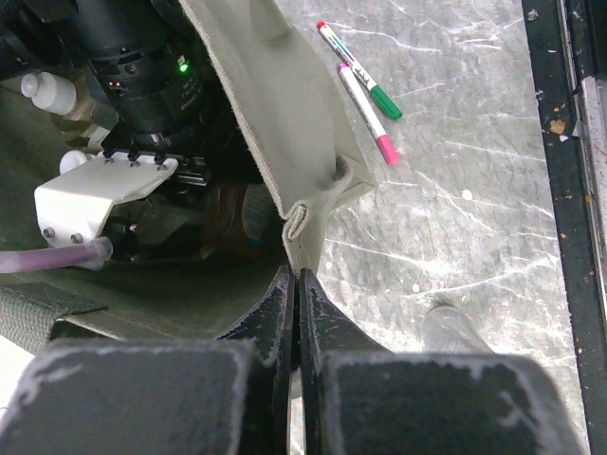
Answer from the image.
<question>The spot at pixel [16, 404] — depth?</question>
<answer>3.1 centimeters.</answer>
<question>Estimate how far from the lens the spot at pixel [259, 325] is.</question>
<answer>8.8 centimeters.</answer>
<question>I want to know how far the spot at pixel [367, 106] is from the camera.</question>
<answer>39.1 centimeters.</answer>
<question>What distance is the spot at pixel [471, 191] from the camera at?</question>
<answer>36.7 centimeters.</answer>
<question>I need to know: is the spot at pixel [75, 195] nearer the camera than the spot at pixel [383, 74] is?</question>
<answer>Yes.</answer>
<question>Straight-line distance, the spot at pixel [77, 260] to the spot at pixel [259, 325]?</question>
<answer>14.8 centimeters.</answer>
<question>Give me the range from the camera to the spot at pixel [77, 260].</question>
<answer>19.1 centimeters.</answer>
